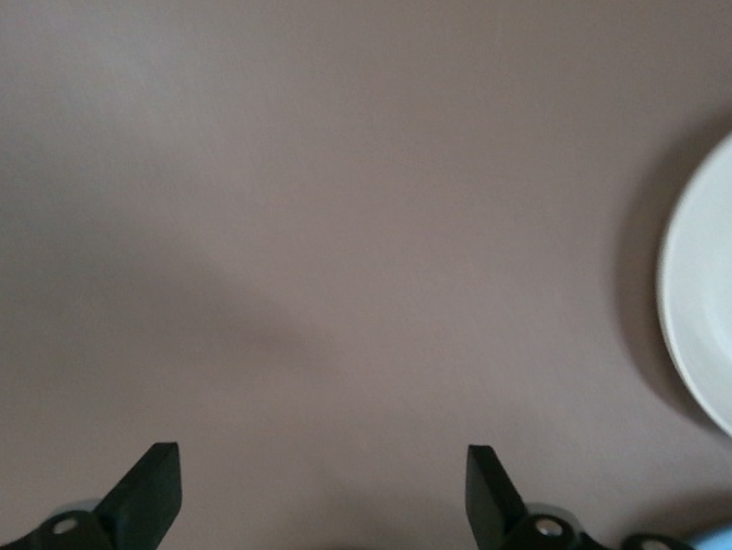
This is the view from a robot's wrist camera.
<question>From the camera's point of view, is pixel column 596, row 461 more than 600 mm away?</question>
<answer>No</answer>
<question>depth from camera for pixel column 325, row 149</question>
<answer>268 mm</answer>
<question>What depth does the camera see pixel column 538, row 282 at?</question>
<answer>277 mm</answer>
